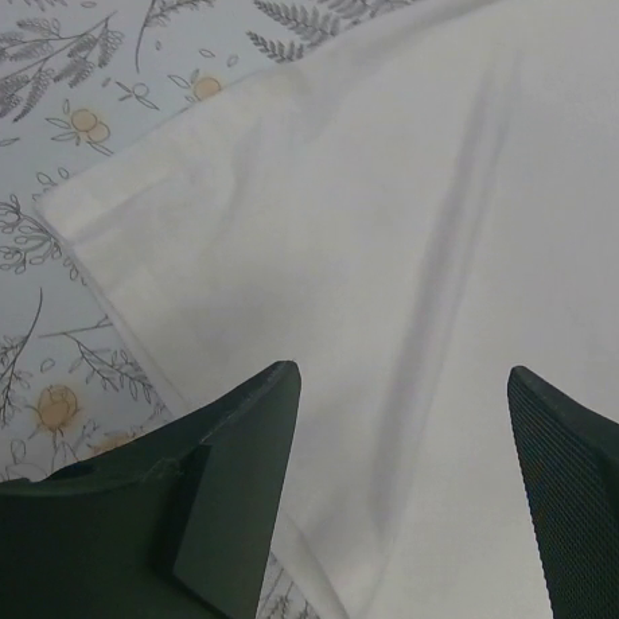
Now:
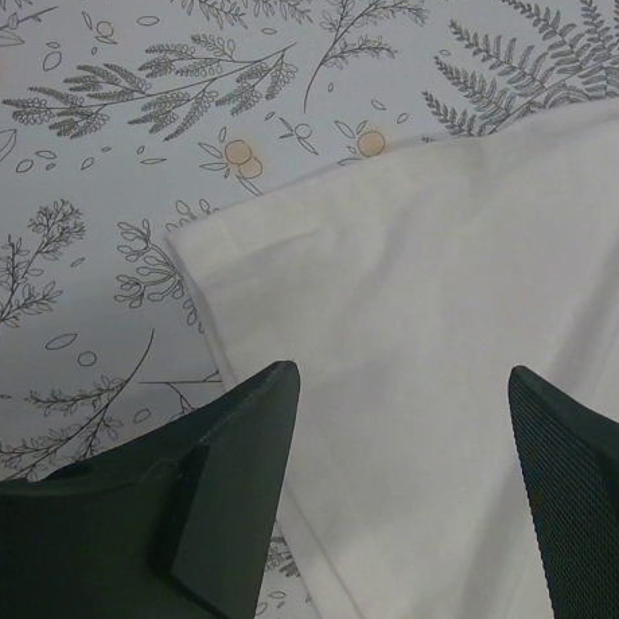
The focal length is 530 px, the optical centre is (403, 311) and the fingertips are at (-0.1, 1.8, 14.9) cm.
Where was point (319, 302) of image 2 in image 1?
[184, 239]
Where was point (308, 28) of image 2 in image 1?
out of view
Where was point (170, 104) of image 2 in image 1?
[11, 88]
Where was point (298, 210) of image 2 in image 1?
[149, 161]
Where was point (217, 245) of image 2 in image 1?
[80, 205]
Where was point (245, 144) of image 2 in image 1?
[89, 112]
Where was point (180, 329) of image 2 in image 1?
[65, 284]
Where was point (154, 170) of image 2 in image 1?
[10, 149]
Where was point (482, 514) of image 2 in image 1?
[375, 409]
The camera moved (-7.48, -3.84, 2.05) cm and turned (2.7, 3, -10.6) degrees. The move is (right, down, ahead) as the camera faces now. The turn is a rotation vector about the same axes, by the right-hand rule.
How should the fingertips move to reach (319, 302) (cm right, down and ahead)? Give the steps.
Same point in image 1: (184, 239)
Lens distortion: small
Without the rotation = (184, 239) rotated by (-2.7, -3, 10.6) degrees = (168, 221)
Parallax in x = 168 - 319 = -151 px
Pixels from centre = 168 - 403 = -235 px
Depth = (focal length * move right - pixels from centre * move ahead) / parallax = (530 * (-7.48) - (-235) * 2.05) / (-151) = (-3964.4 - (-481.75)) / (-151) = -3482.65 / (-151) = 23.1 cm
Right of the camera = (x - centre x) * depth / focal length = (319 - 403) * 23.1 / 530 = -3.7 cm
Down from the camera = (y - centre y) * depth / focal length = (302 - 311) * 23.1 / 530 = -0.4 cm
Offset = (right, down, depth) - fingertips = (-3.7, -0.4, 23.1) - (-0.1, 1.8, 14.9) = (-3.6, -2.2, 8.2) cm
Would closing now pinch that exact spot? no
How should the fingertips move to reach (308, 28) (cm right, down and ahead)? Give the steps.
Same point in image 1: out of view, so can't triangulate
Depth by eye: about 22.8 cm
Right of the camera = (x - centre x) * depth / focal length = (308 - 403) * 22.8 / 530 = -4.1 cm
Down from the camera = (y - centre y) * depth / focal length = (28 - 311) * 22.8 / 530 = -12.2 cm
Offset = (right, down, depth) - fingertips = (-4.1, -12.2, 22.8) - (-0.1, 1.8, 14.9) = (-4.0, -14.0, 7.9) cm
Would closing now pinch that exact spot? no
